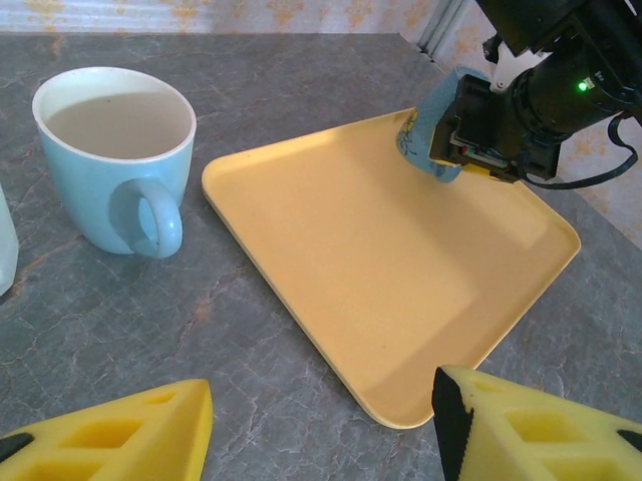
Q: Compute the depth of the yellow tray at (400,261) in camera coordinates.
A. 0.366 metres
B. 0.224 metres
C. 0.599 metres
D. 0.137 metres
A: A.
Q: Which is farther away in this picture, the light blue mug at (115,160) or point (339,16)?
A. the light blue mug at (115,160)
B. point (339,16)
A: B.
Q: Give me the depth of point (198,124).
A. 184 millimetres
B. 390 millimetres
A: B.
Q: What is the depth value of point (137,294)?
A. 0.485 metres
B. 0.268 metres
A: B.
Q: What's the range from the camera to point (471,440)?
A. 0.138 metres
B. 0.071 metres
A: B.
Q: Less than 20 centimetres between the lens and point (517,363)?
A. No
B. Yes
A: A.
